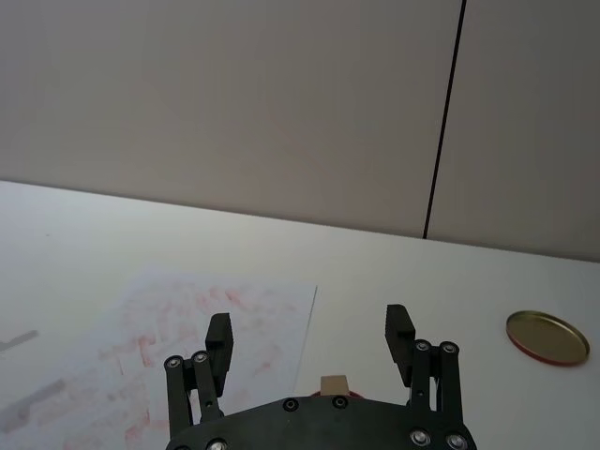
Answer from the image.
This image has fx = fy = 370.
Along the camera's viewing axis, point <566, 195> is 42.2 cm out.
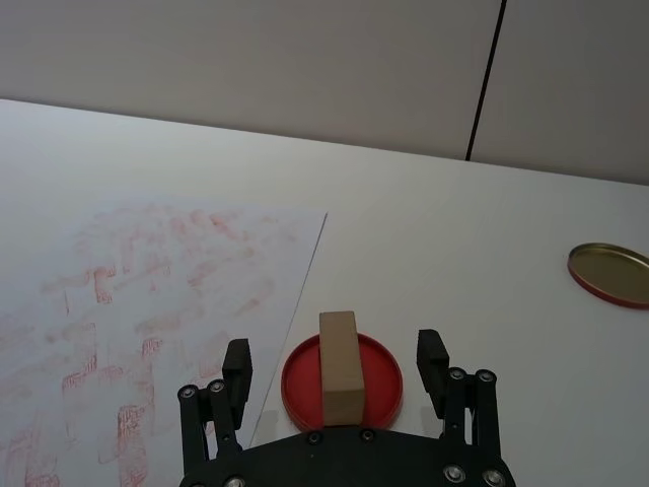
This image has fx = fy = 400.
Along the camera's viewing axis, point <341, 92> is 42.4 cm out.
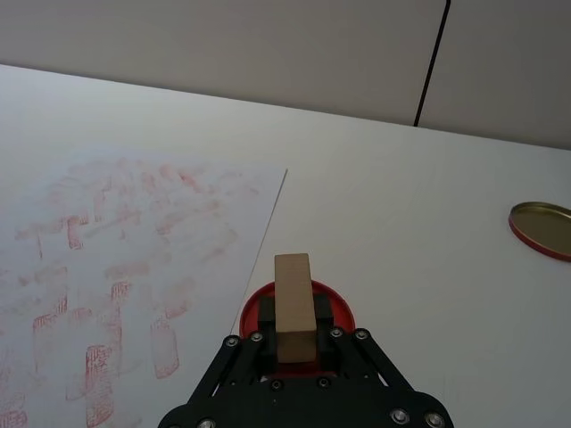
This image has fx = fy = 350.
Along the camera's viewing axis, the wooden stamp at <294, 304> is 16.2 cm out.
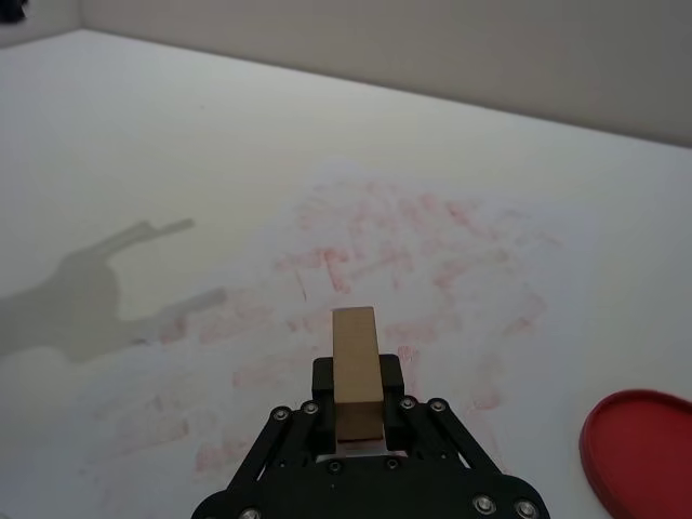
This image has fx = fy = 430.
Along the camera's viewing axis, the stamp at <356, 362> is 16.4 cm out.
